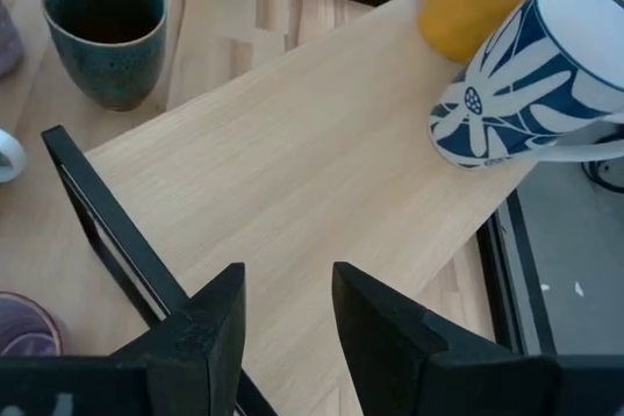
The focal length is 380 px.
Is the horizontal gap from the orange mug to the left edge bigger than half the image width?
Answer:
Yes
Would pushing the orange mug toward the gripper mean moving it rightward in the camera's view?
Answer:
No
